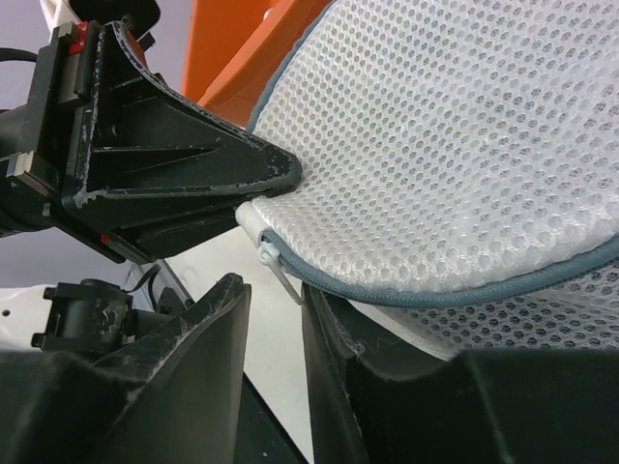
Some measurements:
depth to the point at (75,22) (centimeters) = 19.5
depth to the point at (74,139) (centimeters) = 15.6
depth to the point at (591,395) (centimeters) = 3.3
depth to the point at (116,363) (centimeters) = 6.7
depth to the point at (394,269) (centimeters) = 10.8
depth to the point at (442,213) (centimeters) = 11.7
